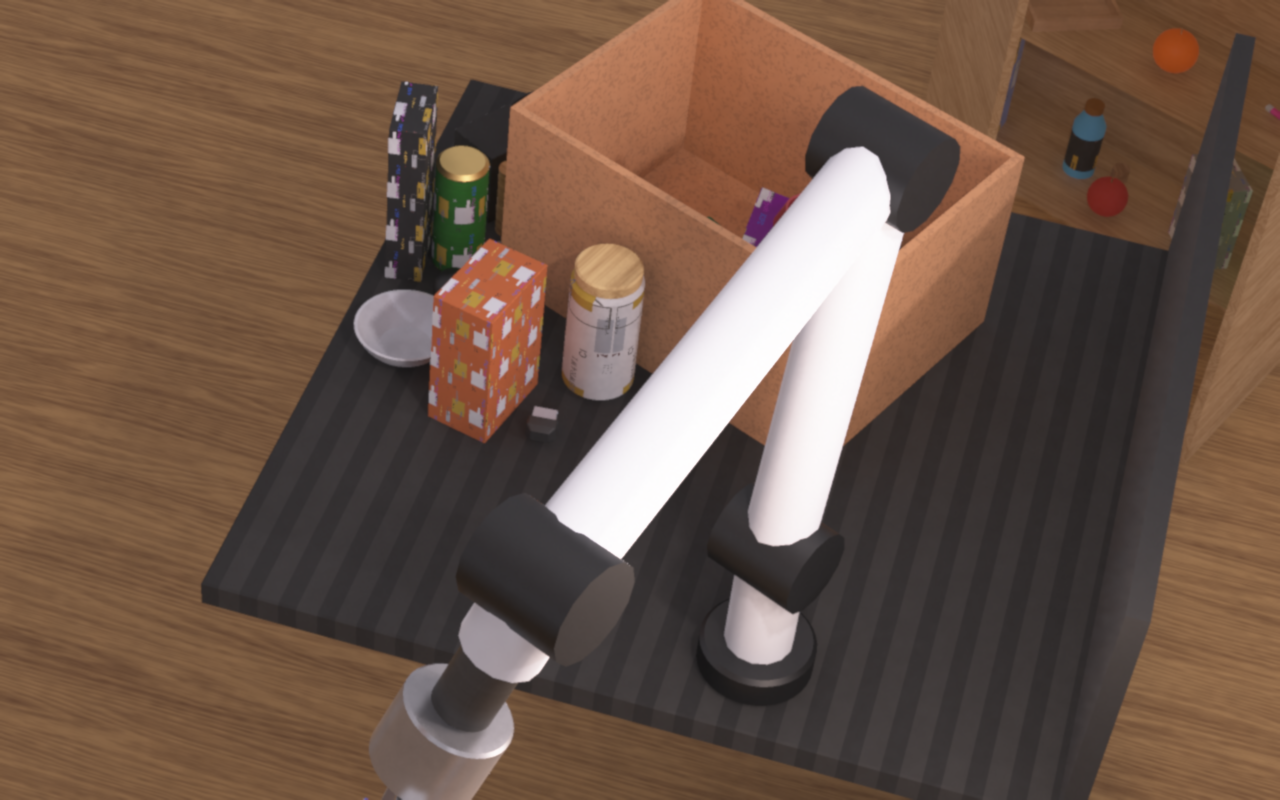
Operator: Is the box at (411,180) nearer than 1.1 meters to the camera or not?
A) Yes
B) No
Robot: B)
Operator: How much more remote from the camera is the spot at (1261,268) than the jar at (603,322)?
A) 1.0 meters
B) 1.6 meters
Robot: A)
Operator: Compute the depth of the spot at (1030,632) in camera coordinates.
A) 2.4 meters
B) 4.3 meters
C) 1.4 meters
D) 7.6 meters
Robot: A)
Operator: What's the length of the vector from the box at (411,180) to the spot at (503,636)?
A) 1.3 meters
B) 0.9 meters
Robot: B)
